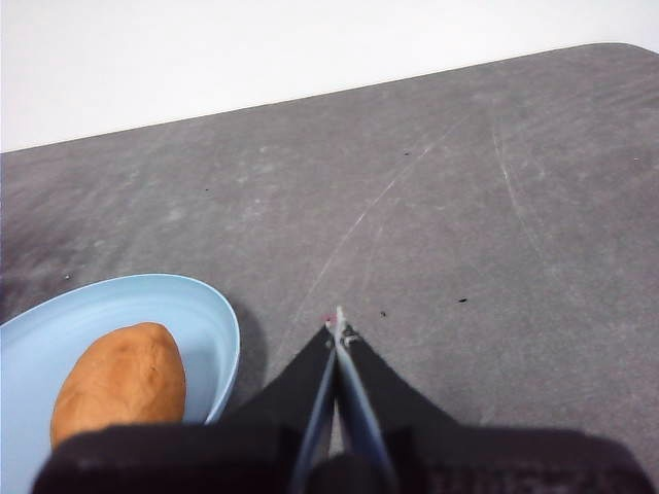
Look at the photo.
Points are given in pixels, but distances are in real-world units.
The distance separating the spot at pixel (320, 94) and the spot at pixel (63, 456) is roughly 747 mm.
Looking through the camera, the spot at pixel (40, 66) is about 708 mm away.
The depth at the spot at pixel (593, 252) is 321 mm.
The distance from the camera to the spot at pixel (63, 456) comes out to 53 mm.
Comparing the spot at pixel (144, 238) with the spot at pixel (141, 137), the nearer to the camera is the spot at pixel (144, 238).
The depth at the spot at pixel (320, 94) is 750 mm.
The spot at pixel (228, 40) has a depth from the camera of 701 mm.
